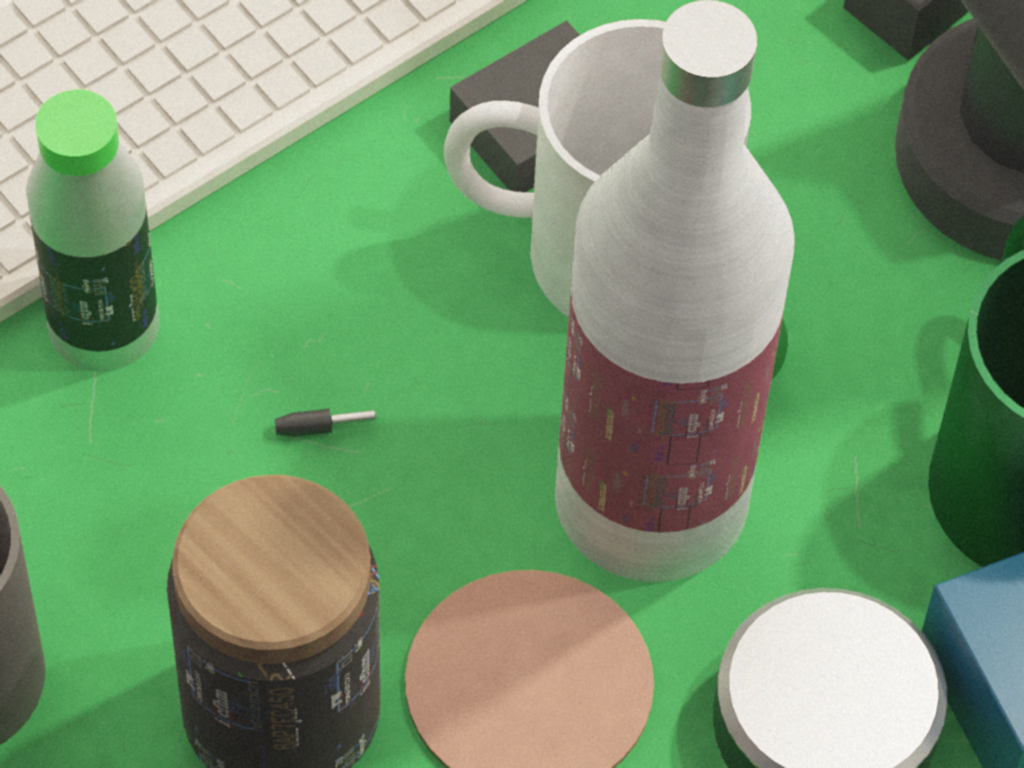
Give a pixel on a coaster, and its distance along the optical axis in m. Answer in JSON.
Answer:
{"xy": [529, 675], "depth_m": 1.339}

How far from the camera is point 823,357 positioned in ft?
4.66

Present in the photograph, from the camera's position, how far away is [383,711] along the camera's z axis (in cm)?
133.4

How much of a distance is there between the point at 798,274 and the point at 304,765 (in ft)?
1.00

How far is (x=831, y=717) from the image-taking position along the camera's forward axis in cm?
129.9

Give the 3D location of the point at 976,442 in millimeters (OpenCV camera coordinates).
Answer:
(173, 22, 1313)

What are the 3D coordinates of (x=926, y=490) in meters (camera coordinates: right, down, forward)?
(0.163, 0.042, 1.389)

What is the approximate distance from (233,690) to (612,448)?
166mm

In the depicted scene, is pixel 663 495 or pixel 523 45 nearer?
pixel 663 495

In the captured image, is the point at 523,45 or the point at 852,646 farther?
the point at 523,45

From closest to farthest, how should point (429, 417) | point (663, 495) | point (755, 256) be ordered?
point (755, 256), point (663, 495), point (429, 417)

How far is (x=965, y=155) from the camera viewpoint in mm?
1429

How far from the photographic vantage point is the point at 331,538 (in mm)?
1231

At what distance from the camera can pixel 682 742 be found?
133.1 cm

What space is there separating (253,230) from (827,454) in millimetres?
252

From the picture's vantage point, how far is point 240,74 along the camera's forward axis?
1466 millimetres

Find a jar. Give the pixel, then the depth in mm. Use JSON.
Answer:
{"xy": [276, 627], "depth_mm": 1213}

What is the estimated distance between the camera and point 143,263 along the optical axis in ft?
4.47

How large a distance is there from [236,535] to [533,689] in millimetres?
160
